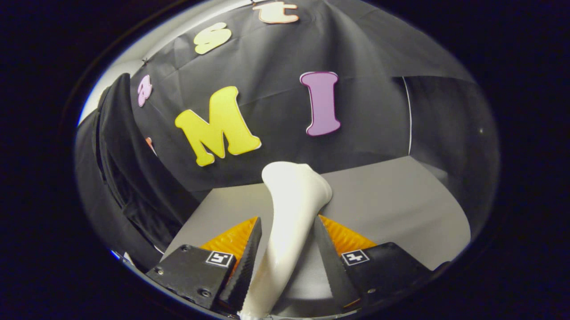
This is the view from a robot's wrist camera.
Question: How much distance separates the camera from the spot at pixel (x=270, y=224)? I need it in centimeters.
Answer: 19.6 cm

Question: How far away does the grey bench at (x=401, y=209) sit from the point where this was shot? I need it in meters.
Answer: 0.126 m

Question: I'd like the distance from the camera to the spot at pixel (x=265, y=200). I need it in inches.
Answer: 10.2 in

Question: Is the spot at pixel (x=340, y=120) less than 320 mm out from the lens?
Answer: no

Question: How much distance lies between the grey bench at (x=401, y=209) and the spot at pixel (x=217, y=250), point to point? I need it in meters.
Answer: 0.195 m

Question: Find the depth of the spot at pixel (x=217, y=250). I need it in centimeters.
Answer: 7.1 cm

